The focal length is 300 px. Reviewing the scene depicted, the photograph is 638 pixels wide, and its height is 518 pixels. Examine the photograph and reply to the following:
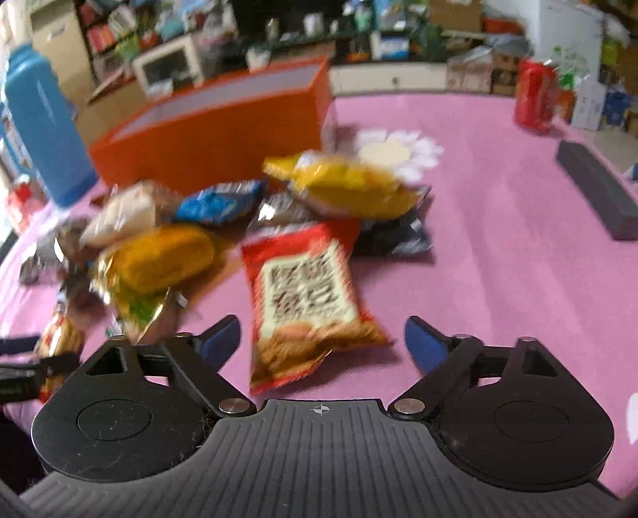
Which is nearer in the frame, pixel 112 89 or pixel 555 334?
pixel 555 334

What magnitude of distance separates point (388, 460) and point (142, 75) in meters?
2.214

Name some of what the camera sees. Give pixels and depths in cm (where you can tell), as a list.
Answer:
- red can (534,96): 30.6 cm
- orange box (211,136): 25.3 cm
- red snack packet (307,287)
- dark grey block (598,191)

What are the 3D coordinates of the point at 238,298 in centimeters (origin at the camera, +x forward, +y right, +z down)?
(21.1, -6.5, 3.2)

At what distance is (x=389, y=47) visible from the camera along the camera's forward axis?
1159 millimetres

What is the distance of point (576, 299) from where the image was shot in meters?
0.159

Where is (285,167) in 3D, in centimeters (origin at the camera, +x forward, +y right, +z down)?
(21.0, -3.1, -6.4)

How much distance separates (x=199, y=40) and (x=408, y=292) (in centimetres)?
193.7

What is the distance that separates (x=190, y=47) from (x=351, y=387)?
6.345 feet

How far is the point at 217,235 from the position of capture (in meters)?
0.261

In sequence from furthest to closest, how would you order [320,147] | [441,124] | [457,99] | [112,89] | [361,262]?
[112,89]
[457,99]
[441,124]
[320,147]
[361,262]

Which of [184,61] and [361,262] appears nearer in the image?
[361,262]

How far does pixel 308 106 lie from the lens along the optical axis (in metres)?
0.232

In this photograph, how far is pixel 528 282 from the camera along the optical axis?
17.9 cm

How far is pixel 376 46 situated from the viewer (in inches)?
46.07

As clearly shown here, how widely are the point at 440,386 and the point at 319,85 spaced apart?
0.916 ft

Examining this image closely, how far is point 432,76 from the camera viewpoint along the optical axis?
121.3cm

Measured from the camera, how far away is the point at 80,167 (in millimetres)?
422
